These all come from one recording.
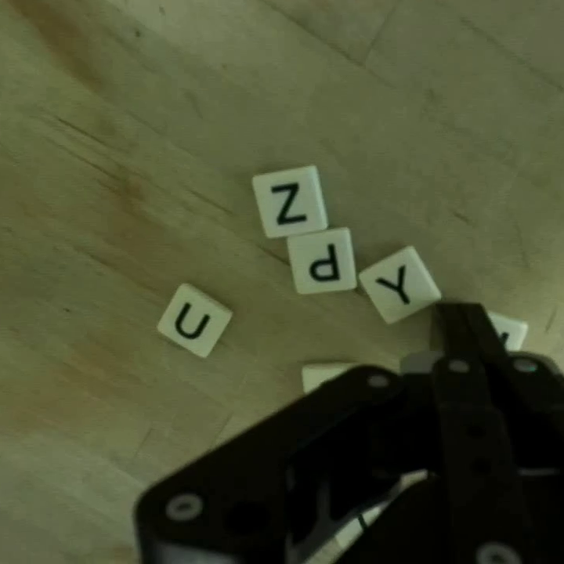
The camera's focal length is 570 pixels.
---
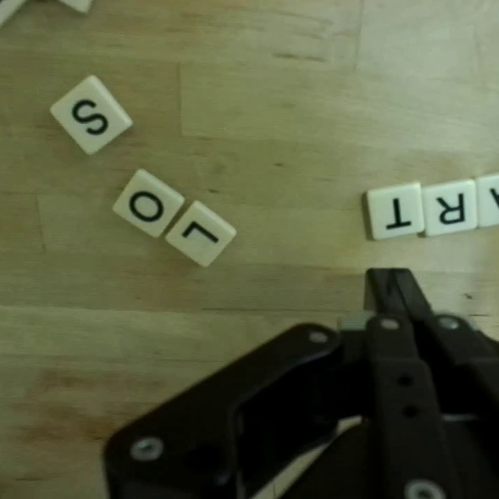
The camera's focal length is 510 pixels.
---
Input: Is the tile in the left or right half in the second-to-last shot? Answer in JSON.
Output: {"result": "left"}
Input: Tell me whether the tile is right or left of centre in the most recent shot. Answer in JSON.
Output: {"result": "left"}
